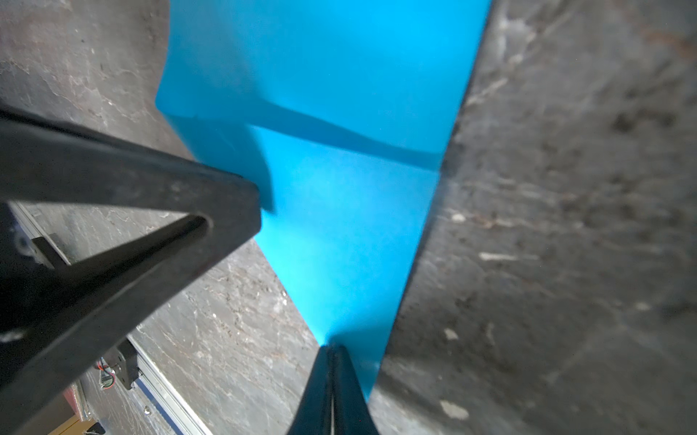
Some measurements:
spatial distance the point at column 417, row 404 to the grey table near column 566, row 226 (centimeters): 7
